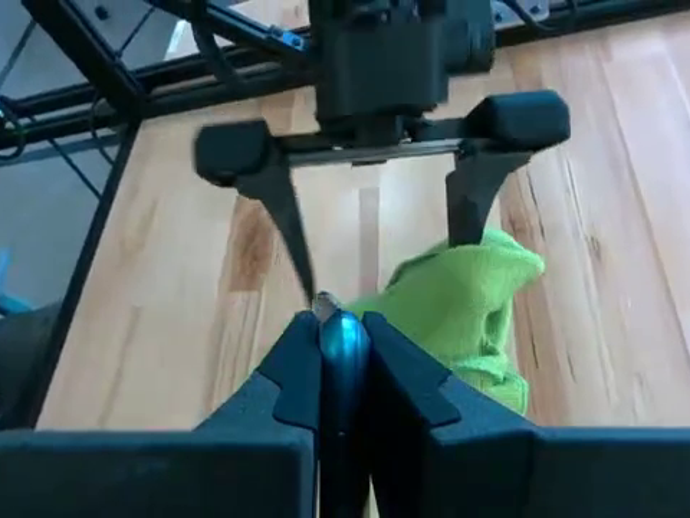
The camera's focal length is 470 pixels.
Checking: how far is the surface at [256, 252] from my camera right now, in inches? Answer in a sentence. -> Measured from the camera, the surface at [256, 252] is 16.2 inches away.
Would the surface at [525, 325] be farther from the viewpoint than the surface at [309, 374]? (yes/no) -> yes
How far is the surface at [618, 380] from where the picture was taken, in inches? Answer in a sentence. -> The z-distance from the camera to the surface at [618, 380] is 11.5 inches.
